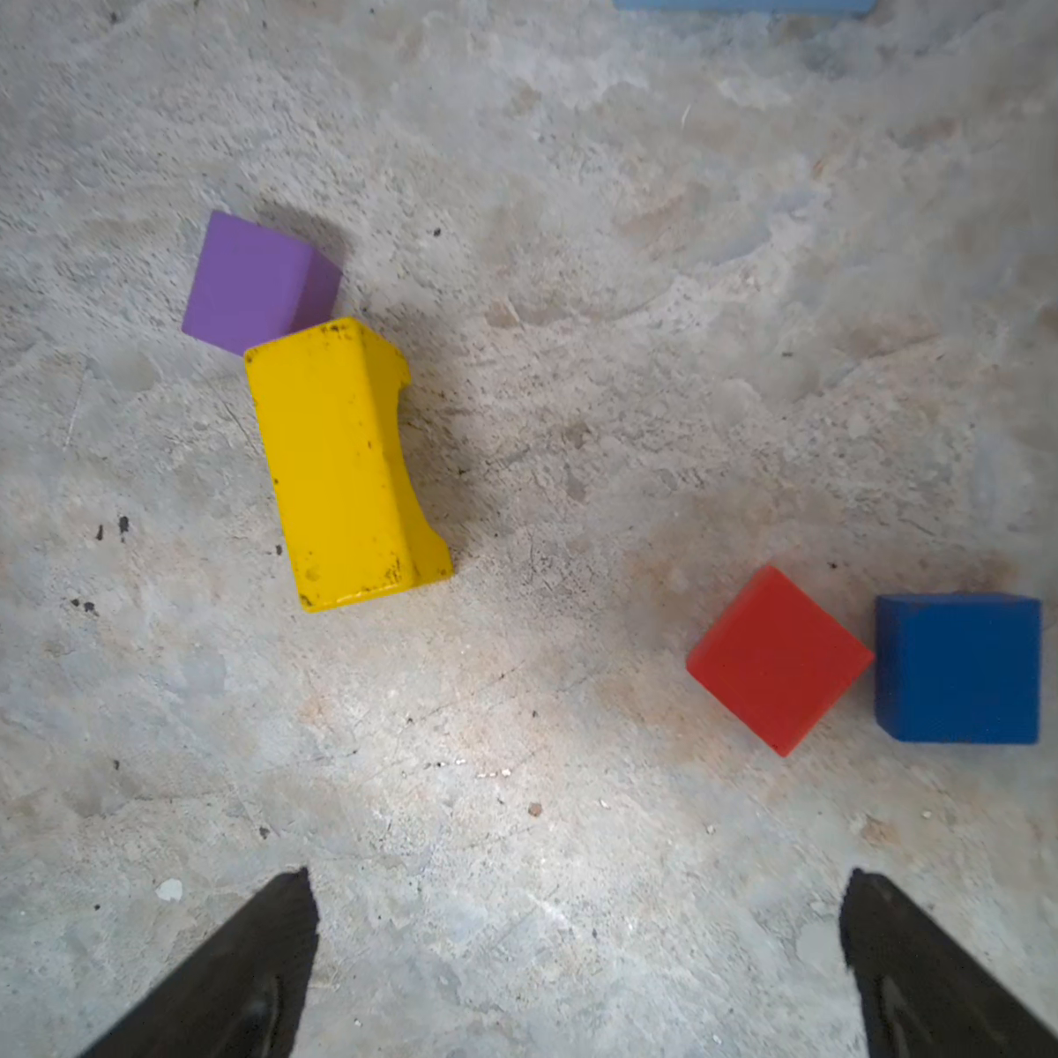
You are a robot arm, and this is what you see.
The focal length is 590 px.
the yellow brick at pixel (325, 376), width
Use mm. 30 mm
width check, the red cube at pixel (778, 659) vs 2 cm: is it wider yes
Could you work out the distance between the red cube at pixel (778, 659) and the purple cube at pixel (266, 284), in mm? 150 mm
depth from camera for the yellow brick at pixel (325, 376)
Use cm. 13.3 cm
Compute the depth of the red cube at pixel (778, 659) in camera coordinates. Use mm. 136 mm
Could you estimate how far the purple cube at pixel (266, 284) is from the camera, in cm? 14.7 cm
